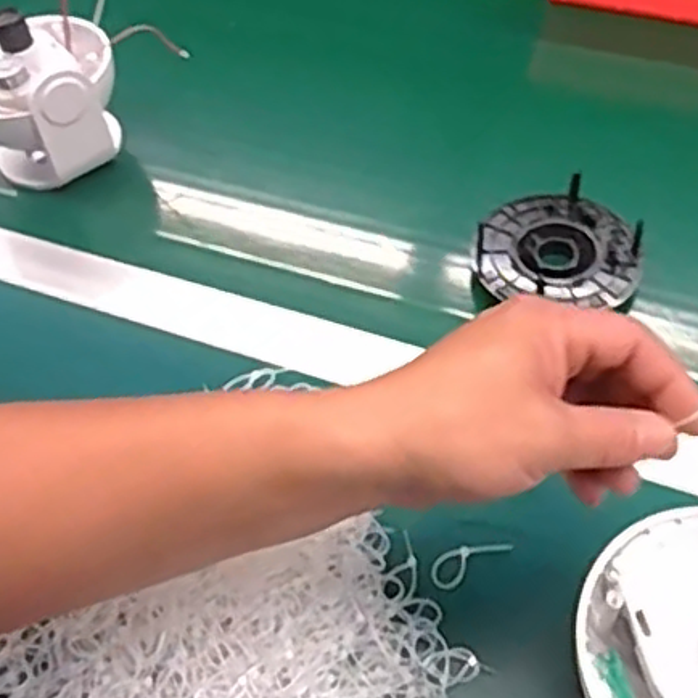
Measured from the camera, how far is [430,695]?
0.409 m

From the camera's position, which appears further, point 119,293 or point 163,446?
point 119,293

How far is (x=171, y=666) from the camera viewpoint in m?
0.404

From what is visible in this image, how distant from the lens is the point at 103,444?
337 millimetres

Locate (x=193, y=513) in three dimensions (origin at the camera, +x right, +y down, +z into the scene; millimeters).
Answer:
(-58, 61, 338)

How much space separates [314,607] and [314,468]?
0.377 feet

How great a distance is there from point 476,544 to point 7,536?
0.228 meters

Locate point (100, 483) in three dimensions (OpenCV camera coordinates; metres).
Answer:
(-0.091, 0.049, 0.330)

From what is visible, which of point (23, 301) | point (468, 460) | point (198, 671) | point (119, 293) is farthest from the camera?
point (119, 293)

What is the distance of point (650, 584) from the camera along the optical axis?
0.367 m

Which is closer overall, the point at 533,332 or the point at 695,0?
the point at 533,332

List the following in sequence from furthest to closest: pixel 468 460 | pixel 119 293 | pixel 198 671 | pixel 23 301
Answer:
pixel 119 293
pixel 23 301
pixel 198 671
pixel 468 460

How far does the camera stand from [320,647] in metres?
0.405

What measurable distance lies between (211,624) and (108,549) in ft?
0.298

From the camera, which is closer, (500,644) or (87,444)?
(87,444)

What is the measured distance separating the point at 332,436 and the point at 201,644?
0.141 m

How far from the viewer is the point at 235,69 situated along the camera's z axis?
83.3 cm

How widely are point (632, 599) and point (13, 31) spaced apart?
51.5cm

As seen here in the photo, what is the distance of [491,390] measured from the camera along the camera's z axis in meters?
0.329

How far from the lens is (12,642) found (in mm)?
436

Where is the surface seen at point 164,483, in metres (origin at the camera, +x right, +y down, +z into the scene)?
(-0.067, 0.049, 0.331)

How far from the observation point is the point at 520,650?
423mm

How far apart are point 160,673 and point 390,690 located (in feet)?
0.334
